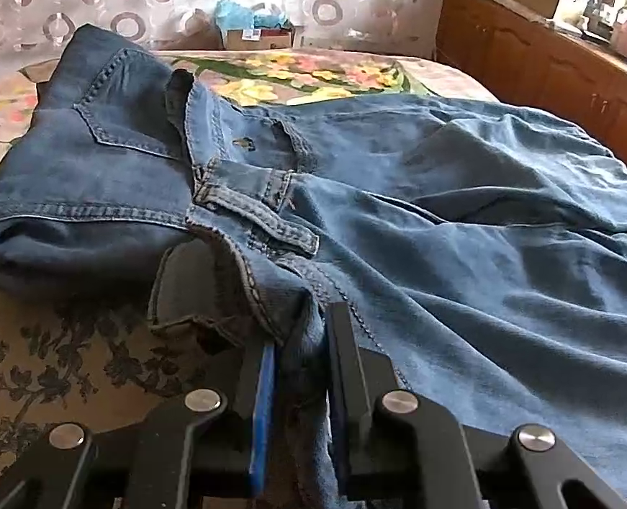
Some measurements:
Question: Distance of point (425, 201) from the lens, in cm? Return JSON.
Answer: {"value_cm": 30.1}

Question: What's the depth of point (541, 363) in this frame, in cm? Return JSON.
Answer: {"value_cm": 21.7}

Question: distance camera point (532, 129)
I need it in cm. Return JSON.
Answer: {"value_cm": 43.5}

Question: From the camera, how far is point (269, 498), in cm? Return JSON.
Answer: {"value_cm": 16.7}

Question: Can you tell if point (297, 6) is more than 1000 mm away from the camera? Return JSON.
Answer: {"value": true}

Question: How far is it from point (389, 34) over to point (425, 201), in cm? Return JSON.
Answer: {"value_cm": 196.9}

